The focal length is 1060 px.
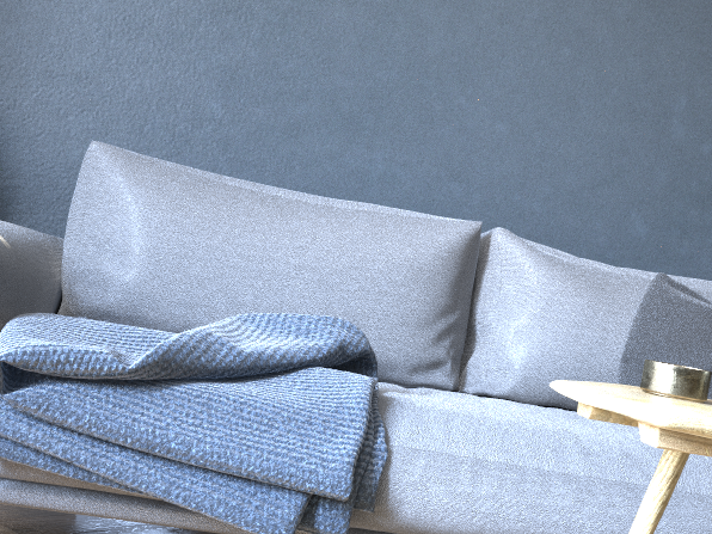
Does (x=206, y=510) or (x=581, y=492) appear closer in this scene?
(x=206, y=510)

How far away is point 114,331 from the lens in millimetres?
1800

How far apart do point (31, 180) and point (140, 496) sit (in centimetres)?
112

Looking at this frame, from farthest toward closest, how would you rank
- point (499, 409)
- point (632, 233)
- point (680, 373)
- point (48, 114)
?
1. point (632, 233)
2. point (48, 114)
3. point (499, 409)
4. point (680, 373)

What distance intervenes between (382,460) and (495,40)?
1353 mm

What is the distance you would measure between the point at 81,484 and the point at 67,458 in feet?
0.30

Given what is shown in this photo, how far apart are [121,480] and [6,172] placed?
1.20 m

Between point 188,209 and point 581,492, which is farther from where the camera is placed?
point 188,209

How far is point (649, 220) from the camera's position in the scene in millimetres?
2677

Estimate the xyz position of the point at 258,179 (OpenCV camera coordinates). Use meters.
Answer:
(-0.23, -0.21, 2.56)

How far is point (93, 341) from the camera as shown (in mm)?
1729

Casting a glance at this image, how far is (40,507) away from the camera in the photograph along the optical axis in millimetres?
1583

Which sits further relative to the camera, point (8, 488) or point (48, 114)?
point (48, 114)

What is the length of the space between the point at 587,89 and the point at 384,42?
528 millimetres

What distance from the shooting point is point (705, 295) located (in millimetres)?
2349

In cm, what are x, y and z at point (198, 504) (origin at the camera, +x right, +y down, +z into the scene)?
(-22, 34, 151)

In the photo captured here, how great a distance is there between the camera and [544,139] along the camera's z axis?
8.67 ft

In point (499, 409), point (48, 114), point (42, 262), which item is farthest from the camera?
point (48, 114)

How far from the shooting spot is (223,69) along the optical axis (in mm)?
2550

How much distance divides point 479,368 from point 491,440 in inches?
22.9

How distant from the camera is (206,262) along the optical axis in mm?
2149

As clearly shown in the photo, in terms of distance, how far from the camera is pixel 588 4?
2657 mm

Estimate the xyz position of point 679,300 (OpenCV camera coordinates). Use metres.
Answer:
(0.68, 0.07, 2.18)
